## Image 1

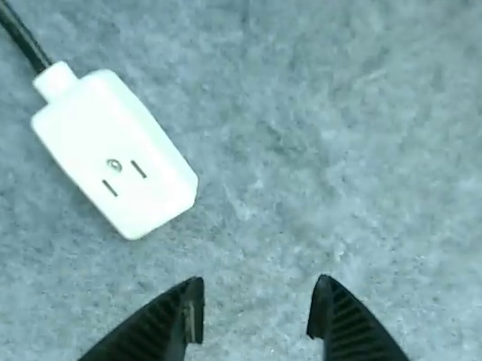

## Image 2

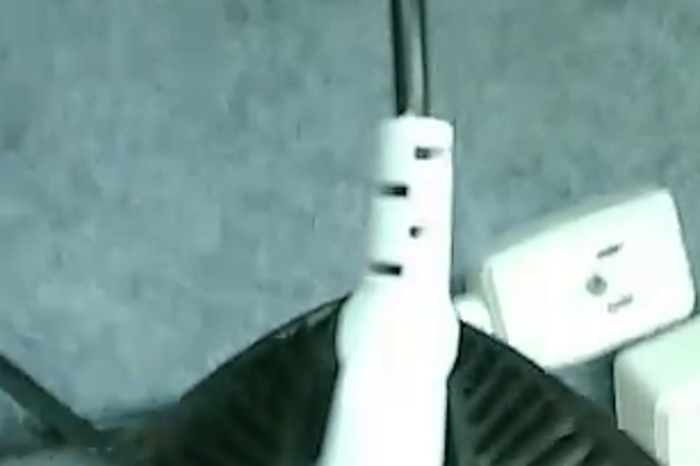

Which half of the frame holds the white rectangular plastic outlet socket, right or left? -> Right.
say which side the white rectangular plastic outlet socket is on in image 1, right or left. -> Left.
